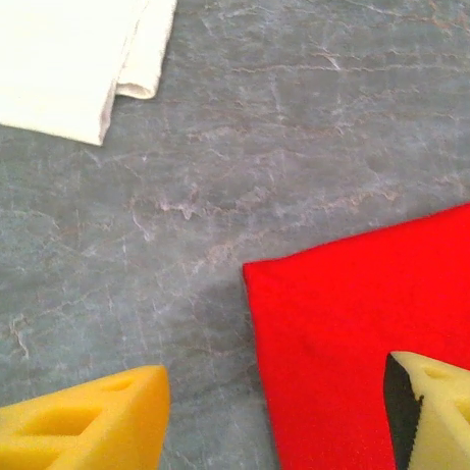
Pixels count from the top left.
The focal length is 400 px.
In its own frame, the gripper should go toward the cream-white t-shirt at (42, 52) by 13.3 cm to the left and 6.3 cm up.
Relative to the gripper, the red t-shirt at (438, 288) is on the right.
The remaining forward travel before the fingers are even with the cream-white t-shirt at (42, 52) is 17.4 cm.
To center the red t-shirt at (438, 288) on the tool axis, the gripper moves 9.8 cm to the right and 6.5 cm down.
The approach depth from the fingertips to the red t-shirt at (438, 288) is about 13.2 cm.
